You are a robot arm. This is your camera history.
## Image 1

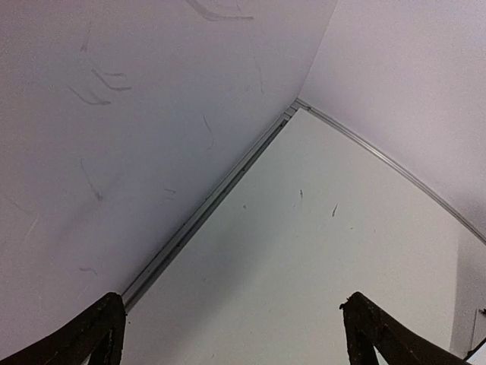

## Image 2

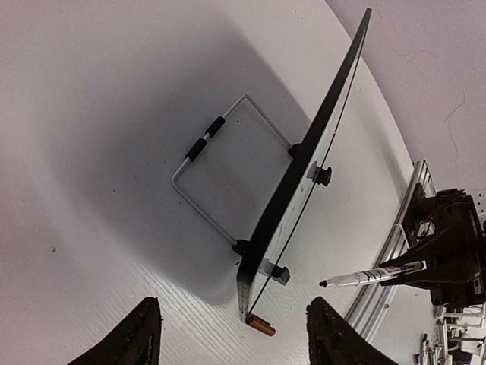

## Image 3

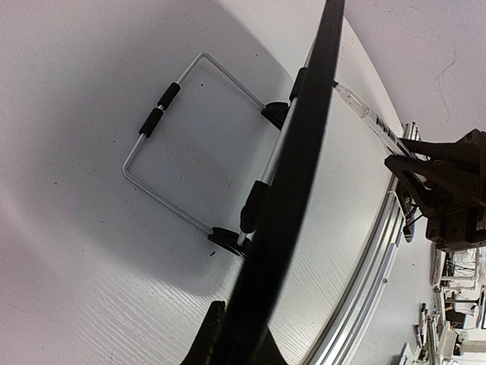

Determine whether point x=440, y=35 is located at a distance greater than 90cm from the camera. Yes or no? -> no
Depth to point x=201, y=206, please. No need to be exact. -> about 23cm
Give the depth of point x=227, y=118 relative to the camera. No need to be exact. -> about 26cm
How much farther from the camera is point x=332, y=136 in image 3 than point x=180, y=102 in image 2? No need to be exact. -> 10cm
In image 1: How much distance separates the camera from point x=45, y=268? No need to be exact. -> about 14cm
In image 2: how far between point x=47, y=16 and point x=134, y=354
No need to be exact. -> about 33cm
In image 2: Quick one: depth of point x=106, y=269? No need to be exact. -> about 20cm
